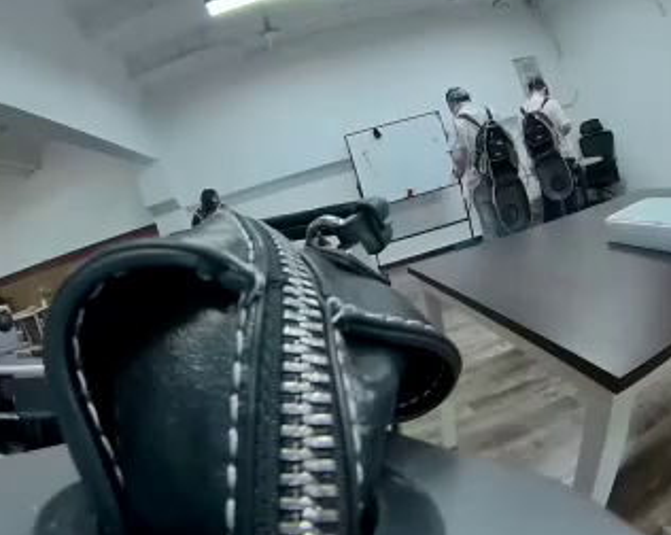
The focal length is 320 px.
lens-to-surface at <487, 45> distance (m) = 3.85
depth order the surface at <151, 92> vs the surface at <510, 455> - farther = surface at <151, 92>
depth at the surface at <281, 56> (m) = 3.53
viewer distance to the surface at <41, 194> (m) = 3.22
